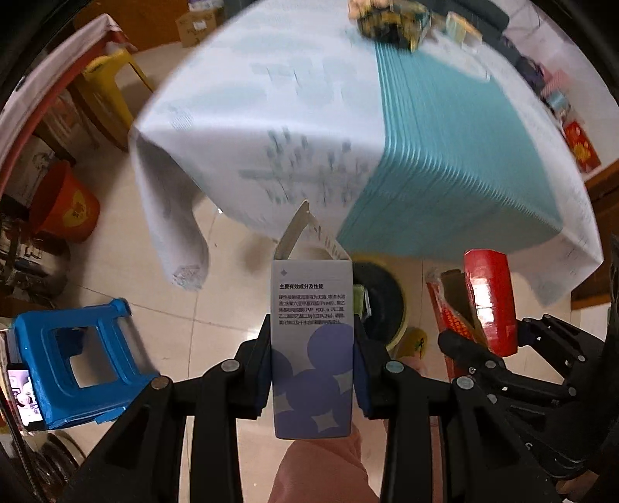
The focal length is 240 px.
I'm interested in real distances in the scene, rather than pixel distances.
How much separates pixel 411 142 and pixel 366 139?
0.031 m

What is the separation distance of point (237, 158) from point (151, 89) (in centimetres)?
150.6

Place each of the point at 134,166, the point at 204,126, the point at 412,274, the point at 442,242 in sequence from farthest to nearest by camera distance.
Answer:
the point at 412,274, the point at 442,242, the point at 134,166, the point at 204,126

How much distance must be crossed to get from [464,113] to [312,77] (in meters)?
0.138

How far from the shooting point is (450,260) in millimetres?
271

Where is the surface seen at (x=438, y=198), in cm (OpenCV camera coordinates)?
(9.7, -4.8, 15.6)

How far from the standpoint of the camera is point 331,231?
0.798 feet

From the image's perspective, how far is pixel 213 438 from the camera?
4.5 centimetres

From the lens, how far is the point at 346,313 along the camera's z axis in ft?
0.298

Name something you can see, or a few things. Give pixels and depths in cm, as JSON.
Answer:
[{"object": "yellow bin", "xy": [380, 305], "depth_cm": 65.6}, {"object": "purple-white carton", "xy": [313, 347], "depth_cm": 8.7}]

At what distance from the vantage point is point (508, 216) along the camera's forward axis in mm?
151

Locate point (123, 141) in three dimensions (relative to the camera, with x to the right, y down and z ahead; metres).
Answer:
(-0.898, -0.586, 0.782)

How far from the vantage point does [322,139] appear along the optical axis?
127 mm

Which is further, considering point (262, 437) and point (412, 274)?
point (412, 274)

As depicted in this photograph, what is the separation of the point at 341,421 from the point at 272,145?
15.2 cm

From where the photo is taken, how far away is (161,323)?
69.3cm

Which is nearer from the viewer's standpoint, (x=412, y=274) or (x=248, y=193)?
(x=248, y=193)

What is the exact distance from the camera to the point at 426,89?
0.149 m
